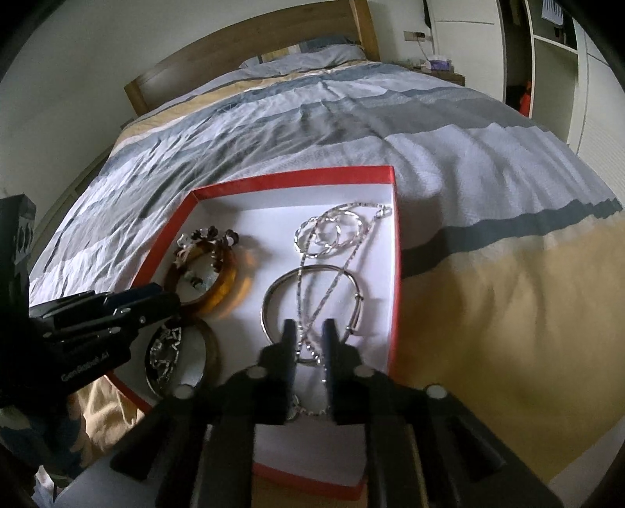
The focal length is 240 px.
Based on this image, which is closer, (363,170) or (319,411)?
(319,411)

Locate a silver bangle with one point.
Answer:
(270,291)

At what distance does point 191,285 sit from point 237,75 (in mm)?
1419

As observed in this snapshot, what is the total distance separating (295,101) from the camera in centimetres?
50.7

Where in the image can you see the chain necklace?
(331, 282)

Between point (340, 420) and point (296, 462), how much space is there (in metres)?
0.070

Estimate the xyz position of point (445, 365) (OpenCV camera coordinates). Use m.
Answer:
(0.074, 0.056, 0.107)

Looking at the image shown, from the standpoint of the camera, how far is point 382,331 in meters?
0.134

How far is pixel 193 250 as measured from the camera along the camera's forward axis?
7.82 inches

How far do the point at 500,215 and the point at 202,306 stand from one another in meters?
0.251

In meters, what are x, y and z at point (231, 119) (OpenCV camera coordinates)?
(-0.218, -0.403, 0.562)

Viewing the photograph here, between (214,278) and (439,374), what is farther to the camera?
(214,278)

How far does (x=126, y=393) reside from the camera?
114mm

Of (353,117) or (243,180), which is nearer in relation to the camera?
(243,180)

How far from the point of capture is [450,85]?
0.407 m

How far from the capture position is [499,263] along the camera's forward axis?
0.122 m

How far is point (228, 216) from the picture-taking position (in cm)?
23.6

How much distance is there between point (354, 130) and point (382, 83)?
0.388 m

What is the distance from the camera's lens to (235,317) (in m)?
0.167
